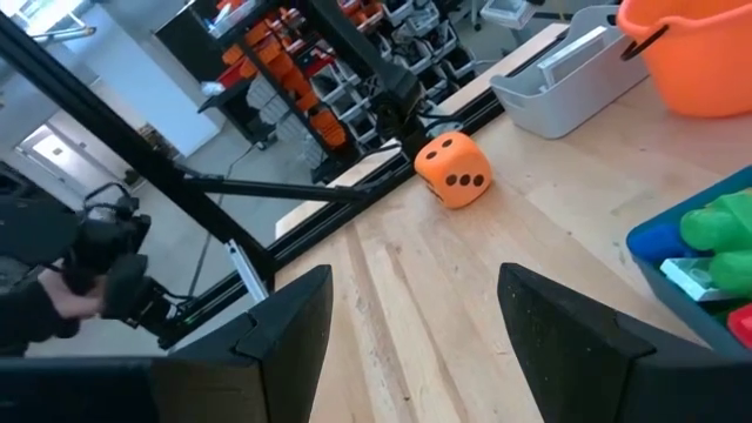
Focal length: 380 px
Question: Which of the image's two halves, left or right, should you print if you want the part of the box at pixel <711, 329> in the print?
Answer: Right.

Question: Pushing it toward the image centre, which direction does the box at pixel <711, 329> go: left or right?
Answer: Left.

